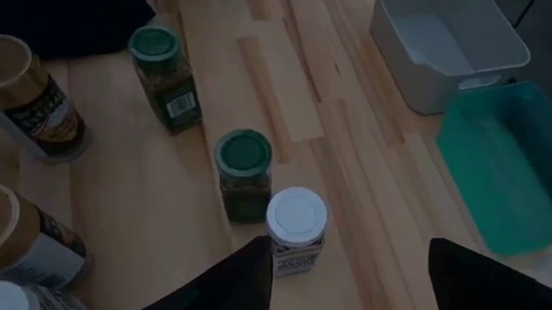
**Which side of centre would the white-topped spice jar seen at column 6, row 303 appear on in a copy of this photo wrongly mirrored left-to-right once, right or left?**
Right

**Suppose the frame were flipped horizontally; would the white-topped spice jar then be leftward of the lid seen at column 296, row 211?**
No

